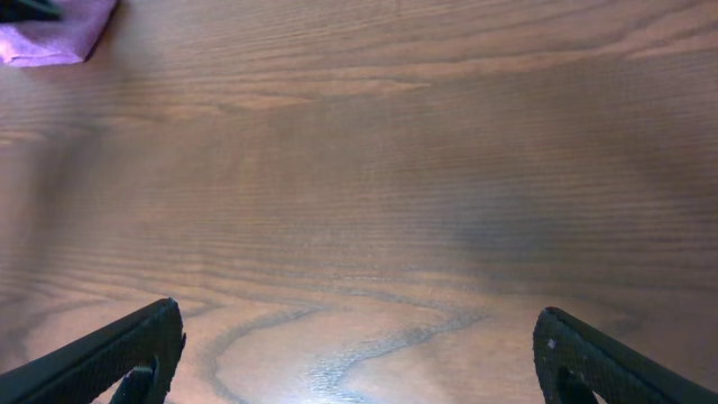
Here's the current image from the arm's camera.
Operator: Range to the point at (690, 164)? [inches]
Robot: 8.8 in
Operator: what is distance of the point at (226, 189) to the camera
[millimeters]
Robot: 321 mm
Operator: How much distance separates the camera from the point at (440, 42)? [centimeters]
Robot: 31.3 cm
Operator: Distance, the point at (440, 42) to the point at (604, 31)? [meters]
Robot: 0.122 m
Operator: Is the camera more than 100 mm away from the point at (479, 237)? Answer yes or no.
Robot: Yes
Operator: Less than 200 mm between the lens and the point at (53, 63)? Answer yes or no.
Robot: No
